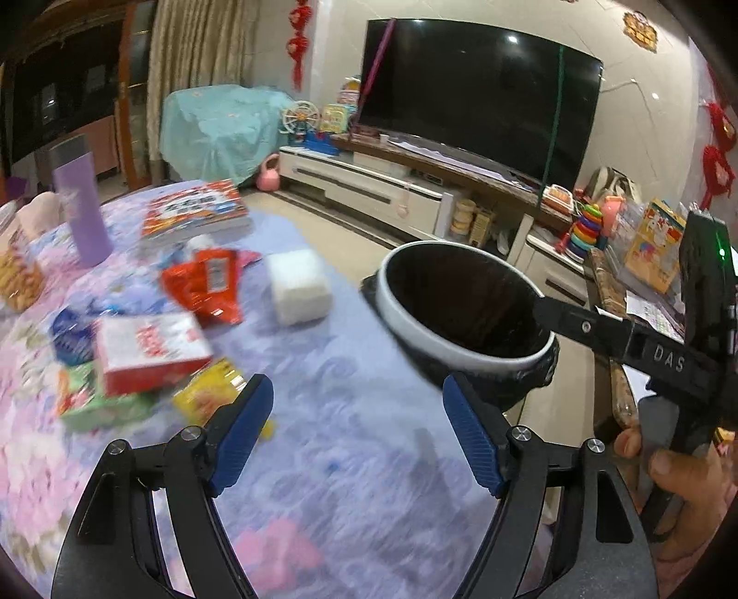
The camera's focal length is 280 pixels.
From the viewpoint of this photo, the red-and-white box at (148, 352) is 15.0 cm away.
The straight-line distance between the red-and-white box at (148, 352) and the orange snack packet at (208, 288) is 8.5 cm.
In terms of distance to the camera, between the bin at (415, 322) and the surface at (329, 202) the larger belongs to the surface at (329, 202).
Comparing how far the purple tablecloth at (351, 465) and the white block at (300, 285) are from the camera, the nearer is the purple tablecloth.
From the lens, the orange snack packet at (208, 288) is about 22.1 cm away.
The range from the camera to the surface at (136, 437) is 14.6 cm.
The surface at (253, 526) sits 12.4 cm from the camera.
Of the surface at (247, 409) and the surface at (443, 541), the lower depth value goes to the surface at (247, 409).
